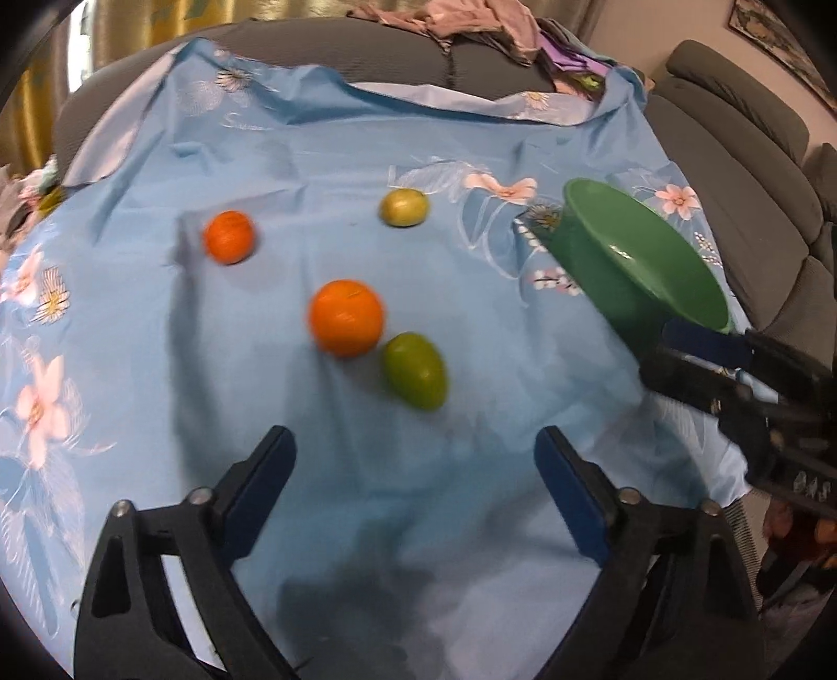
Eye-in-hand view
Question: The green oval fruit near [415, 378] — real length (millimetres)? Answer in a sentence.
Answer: The longest side of the green oval fruit near [415, 378] is approximately 46 millimetres.

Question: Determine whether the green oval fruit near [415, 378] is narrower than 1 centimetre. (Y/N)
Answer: N

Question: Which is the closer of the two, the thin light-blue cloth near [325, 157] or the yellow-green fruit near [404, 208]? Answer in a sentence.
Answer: Out of the thin light-blue cloth near [325, 157] and the yellow-green fruit near [404, 208], closest to the camera is the yellow-green fruit.

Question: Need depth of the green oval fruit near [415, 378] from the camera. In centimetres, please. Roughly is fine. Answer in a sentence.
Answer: The distance from the camera to the green oval fruit near [415, 378] is 17 centimetres.

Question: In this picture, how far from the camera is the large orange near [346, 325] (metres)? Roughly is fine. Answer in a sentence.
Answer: In camera coordinates, the large orange near [346, 325] has a depth of 0.17 metres.

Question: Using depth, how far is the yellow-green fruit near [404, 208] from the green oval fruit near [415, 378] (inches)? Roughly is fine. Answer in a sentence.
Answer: The yellow-green fruit near [404, 208] and the green oval fruit near [415, 378] sit about 6 inches from each other.

